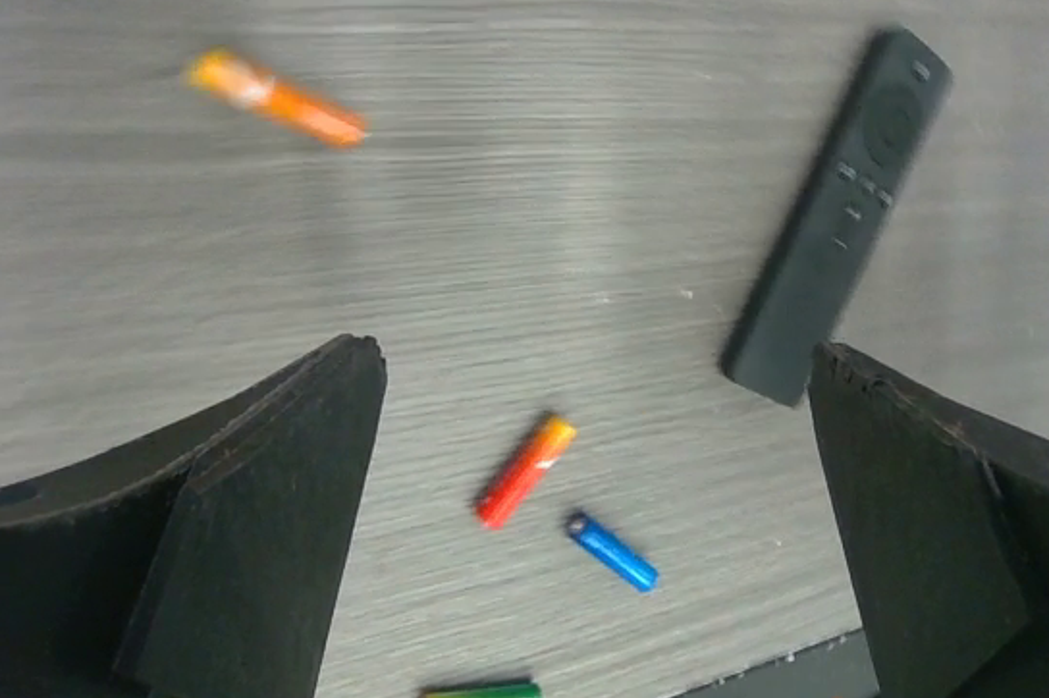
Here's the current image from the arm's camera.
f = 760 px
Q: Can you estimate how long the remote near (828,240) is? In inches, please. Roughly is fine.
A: 6 in.
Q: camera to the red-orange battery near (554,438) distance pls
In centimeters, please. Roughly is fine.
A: 25 cm.
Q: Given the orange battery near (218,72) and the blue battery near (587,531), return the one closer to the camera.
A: The orange battery.
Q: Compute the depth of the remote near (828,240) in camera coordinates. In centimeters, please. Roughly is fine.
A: 29 cm.
